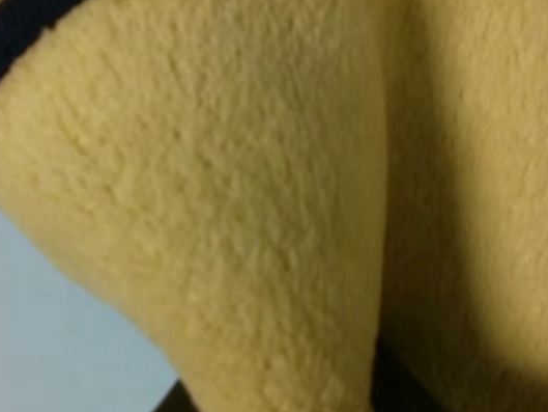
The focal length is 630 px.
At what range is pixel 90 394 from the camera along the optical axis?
8.61 inches

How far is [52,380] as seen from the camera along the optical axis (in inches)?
8.80

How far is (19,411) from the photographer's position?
9.03 inches

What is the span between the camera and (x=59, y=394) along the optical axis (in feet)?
0.732

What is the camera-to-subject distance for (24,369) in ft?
0.742

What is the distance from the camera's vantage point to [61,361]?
0.222 meters
